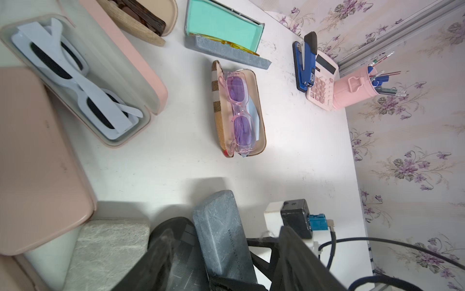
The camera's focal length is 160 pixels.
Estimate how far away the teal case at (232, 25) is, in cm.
32.0
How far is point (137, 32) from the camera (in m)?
0.227
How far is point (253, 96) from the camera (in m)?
0.310
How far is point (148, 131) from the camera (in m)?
0.242
